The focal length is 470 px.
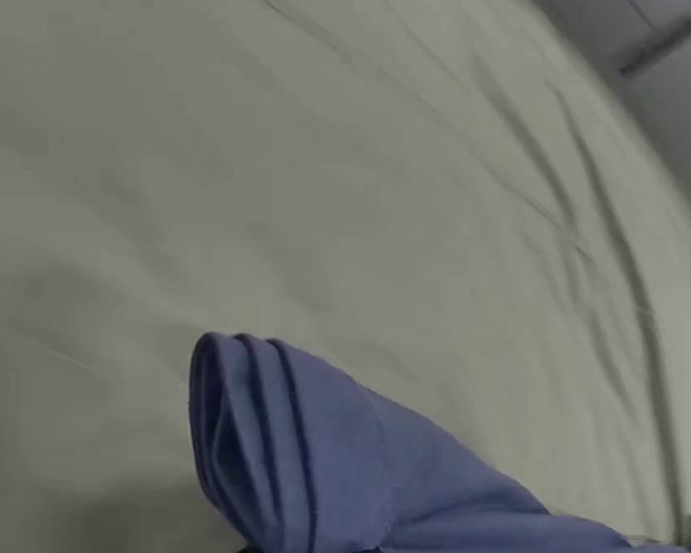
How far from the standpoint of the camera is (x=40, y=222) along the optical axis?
11.9 centimetres

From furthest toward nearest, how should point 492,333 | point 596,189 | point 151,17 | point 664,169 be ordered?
point 664,169 > point 596,189 > point 492,333 > point 151,17

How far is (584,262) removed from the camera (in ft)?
1.027

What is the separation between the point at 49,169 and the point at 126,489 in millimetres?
101

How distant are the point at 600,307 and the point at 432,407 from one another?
0.195 metres

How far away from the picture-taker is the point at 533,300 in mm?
254

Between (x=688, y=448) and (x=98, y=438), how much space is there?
469 mm

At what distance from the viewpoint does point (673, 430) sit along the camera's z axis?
33.2cm

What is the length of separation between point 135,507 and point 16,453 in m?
0.036

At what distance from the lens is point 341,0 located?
26.2 centimetres

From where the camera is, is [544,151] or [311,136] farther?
[544,151]

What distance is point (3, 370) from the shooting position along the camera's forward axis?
0.100 meters

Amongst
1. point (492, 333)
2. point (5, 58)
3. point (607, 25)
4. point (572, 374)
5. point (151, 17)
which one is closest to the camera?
point (5, 58)

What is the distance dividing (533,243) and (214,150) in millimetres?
198

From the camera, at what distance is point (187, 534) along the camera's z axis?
11.2cm

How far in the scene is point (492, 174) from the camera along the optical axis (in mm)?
277

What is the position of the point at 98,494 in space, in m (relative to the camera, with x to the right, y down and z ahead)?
(-0.065, 0.057, 0.103)

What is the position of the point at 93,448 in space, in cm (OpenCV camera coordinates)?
(-6.7, 4.5, 10.7)

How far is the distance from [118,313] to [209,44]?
0.129 m

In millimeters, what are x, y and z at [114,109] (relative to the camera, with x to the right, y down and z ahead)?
(-81, -62, 149)

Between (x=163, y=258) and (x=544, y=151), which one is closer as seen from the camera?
(x=163, y=258)

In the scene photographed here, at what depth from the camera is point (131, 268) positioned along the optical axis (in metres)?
0.132

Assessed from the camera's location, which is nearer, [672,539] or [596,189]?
[672,539]
